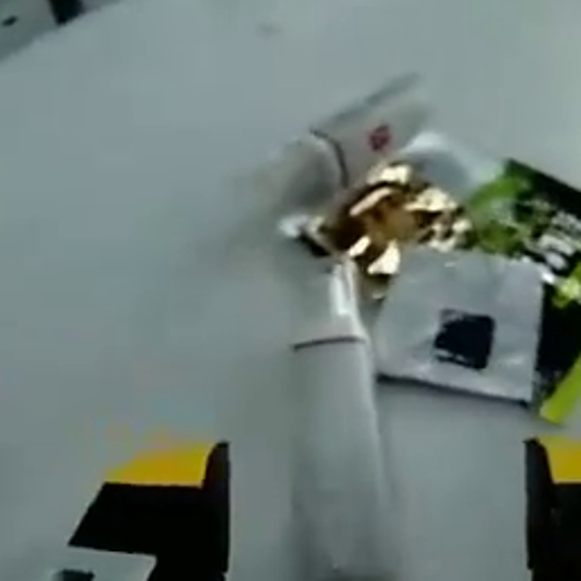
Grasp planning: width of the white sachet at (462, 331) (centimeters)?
6.4
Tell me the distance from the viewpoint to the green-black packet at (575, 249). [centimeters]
20.7
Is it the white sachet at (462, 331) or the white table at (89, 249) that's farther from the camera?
white table
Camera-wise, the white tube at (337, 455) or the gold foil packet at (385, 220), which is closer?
white tube
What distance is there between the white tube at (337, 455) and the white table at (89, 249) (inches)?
8.0
